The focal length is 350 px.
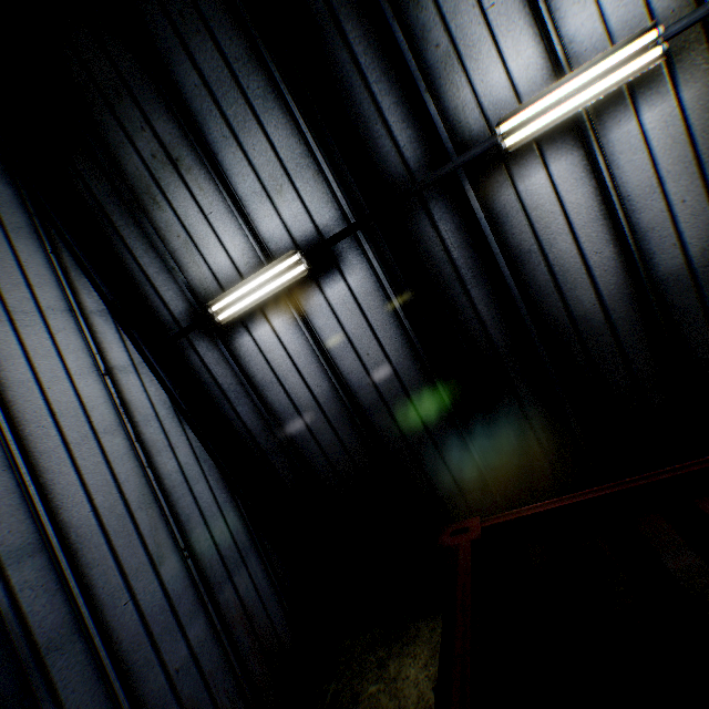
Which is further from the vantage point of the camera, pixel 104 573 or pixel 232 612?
pixel 232 612

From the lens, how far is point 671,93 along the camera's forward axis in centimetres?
400

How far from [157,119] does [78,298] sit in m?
2.82

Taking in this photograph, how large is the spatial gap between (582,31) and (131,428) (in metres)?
7.41

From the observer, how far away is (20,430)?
12.6 ft

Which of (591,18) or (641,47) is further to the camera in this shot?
(591,18)

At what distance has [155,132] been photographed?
5133 mm

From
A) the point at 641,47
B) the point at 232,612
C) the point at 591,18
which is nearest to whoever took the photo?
the point at 641,47

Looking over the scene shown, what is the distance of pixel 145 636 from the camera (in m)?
4.03

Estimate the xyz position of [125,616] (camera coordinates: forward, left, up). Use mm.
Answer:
(3947, 2547, -2917)

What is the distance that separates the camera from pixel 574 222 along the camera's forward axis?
14.9 feet

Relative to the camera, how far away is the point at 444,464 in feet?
19.4

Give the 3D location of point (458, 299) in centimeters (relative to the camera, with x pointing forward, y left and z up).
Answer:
(507, -148, 78)

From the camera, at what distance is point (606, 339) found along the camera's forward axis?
4883mm

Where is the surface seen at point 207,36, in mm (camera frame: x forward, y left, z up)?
(4648, 1925, 4176)

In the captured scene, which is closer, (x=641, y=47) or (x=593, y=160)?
(x=641, y=47)

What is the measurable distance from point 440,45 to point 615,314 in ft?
13.3

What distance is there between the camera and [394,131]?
4.59m

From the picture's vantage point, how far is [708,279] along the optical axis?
4.46 m

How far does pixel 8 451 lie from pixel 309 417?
12.2 ft

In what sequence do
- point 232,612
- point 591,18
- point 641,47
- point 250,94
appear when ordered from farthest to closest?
point 232,612 → point 250,94 → point 591,18 → point 641,47

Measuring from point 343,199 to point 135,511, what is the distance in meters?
4.95

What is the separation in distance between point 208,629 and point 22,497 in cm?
284
